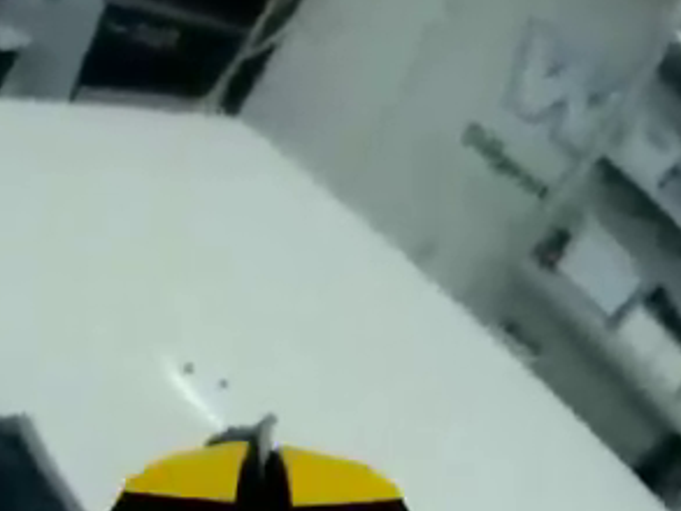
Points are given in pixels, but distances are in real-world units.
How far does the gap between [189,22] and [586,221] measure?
211.5 cm

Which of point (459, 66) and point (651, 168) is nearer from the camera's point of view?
point (651, 168)

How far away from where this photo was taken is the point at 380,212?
2755 millimetres

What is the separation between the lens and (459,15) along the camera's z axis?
236.5 centimetres

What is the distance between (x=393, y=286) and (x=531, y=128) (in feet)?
6.426

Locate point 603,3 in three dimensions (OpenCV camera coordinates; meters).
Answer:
(1.448, -1.255, 2.086)

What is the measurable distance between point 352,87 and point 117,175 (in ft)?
7.223

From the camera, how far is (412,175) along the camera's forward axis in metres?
2.662

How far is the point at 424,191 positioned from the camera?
2661mm

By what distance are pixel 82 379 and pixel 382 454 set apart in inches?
11.62

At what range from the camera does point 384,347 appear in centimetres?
64.1

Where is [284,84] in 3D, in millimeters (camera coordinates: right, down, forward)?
(-300, -978, 2703)

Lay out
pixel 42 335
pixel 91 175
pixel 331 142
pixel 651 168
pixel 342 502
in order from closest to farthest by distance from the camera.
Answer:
1. pixel 342 502
2. pixel 42 335
3. pixel 91 175
4. pixel 651 168
5. pixel 331 142

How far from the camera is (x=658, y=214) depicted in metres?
2.156

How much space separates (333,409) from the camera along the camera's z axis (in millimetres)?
482

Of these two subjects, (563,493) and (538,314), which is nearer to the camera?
(563,493)

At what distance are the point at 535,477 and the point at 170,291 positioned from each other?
0.537 meters

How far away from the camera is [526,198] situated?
97.19 inches

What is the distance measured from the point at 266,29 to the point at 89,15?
1054 mm

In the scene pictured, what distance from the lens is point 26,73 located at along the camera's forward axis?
77.53 inches

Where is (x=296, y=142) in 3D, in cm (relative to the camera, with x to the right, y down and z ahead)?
(-24.4, -64.3, 276.8)

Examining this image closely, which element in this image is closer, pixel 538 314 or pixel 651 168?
pixel 651 168

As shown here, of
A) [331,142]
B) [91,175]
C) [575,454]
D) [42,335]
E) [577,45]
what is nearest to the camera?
[42,335]
